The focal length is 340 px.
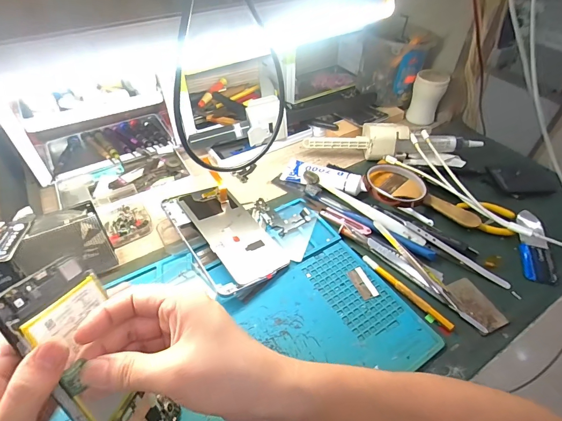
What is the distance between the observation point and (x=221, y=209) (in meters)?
0.442

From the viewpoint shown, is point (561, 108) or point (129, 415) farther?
point (561, 108)

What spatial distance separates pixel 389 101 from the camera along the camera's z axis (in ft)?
2.079

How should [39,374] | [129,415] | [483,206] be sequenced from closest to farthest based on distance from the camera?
1. [39,374]
2. [129,415]
3. [483,206]

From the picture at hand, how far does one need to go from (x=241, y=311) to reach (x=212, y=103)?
411mm

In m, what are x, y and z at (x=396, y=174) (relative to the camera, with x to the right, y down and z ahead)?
(0.174, -0.055, 0.510)

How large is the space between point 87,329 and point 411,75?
624mm

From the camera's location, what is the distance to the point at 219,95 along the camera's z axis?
0.616 metres

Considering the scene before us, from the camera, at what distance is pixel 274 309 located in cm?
36.2

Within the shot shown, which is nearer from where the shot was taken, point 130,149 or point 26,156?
point 26,156

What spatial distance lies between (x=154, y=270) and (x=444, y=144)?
1.510 ft

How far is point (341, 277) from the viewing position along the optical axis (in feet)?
1.285

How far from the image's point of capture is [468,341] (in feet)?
1.109

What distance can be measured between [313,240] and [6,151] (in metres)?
0.423

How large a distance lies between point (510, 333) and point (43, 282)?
0.411m

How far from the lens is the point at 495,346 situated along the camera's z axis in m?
0.332

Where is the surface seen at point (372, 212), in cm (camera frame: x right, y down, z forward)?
(11.9, 0.2, 44.0)

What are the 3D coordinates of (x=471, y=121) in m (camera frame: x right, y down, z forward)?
(0.350, -0.163, 0.621)

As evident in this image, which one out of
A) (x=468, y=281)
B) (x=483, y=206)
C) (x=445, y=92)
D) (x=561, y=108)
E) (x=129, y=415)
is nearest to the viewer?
(x=129, y=415)

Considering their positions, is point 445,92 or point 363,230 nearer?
point 363,230

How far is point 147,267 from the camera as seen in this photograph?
0.395m

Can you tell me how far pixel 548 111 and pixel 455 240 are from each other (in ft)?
3.887

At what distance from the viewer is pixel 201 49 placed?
496mm
